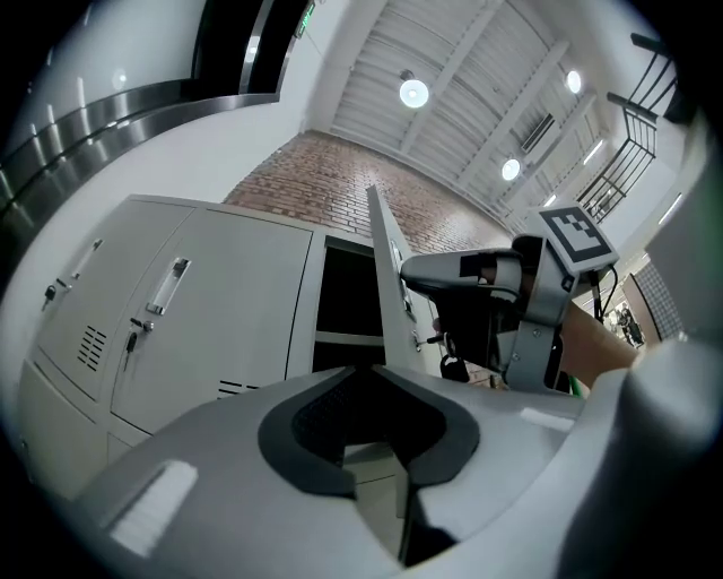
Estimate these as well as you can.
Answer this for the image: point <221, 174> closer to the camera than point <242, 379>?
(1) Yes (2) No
2
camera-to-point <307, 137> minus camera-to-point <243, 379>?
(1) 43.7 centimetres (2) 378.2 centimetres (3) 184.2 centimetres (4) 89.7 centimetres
3
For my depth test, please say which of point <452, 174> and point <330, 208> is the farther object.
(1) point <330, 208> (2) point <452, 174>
2
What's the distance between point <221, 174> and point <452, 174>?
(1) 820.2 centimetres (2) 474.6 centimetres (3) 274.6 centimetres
2
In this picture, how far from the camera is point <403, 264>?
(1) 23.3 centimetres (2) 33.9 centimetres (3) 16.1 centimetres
3
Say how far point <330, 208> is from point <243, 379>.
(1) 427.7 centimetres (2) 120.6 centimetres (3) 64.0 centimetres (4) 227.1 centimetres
2
